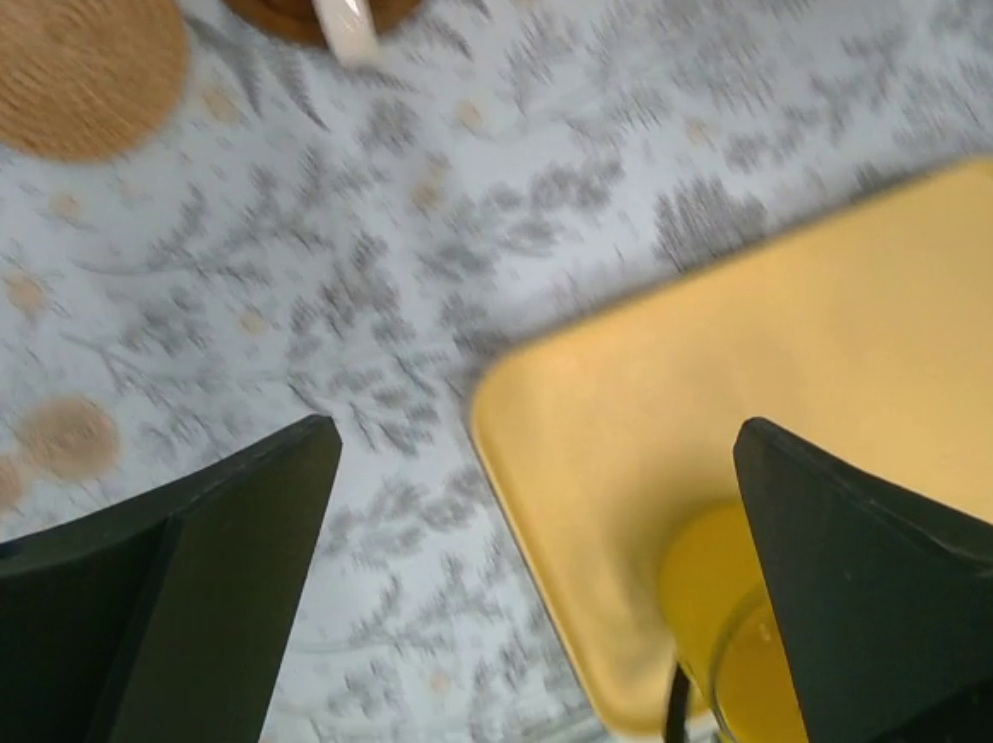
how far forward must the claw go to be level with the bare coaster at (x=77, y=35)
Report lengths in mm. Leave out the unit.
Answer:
186
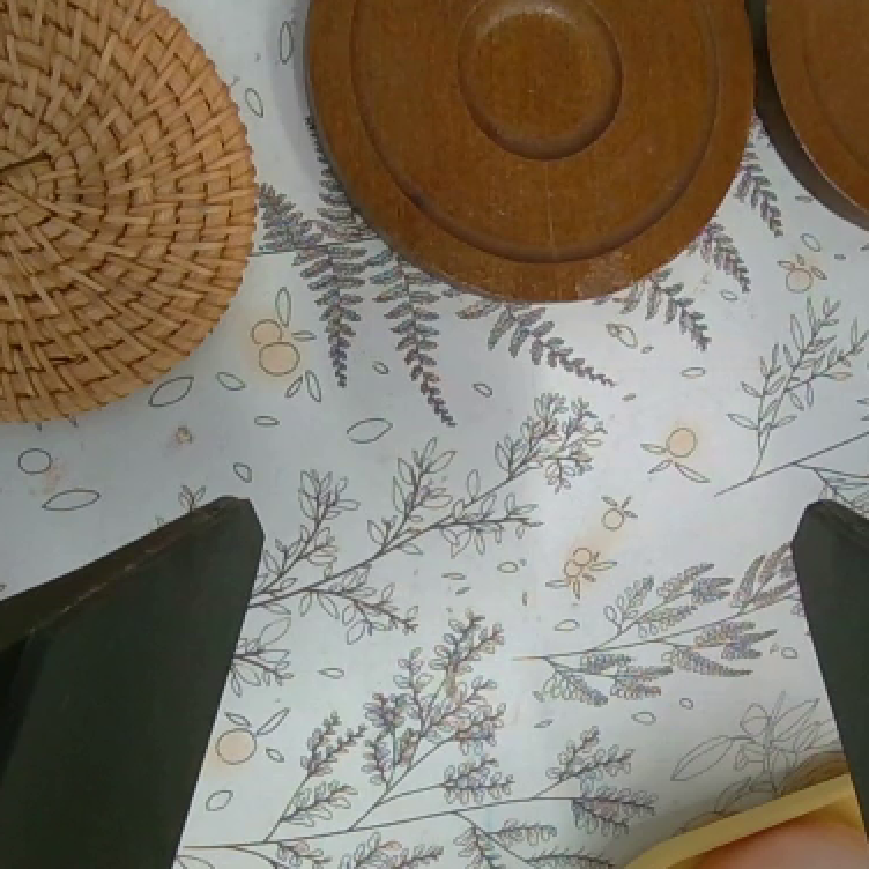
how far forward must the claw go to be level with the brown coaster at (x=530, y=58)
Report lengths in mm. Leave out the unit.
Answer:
117
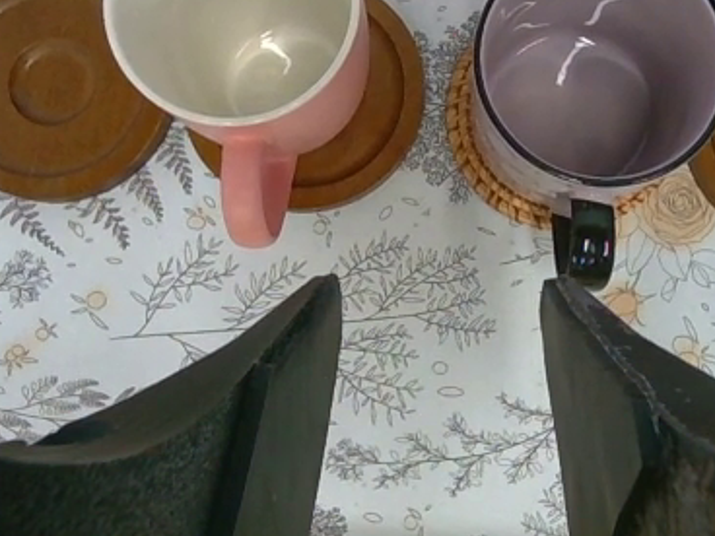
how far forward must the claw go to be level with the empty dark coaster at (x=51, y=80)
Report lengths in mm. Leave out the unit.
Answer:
181
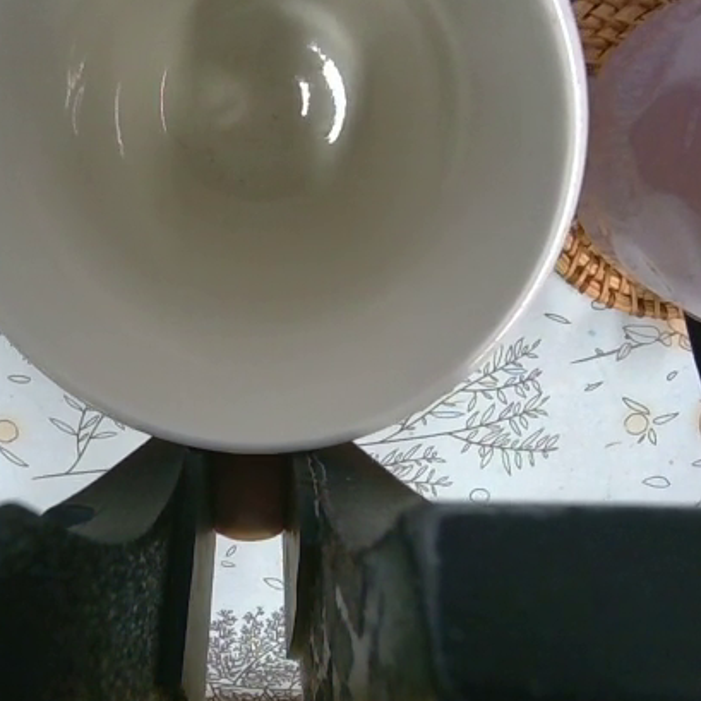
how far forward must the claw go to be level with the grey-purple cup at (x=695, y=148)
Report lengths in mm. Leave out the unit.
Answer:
23
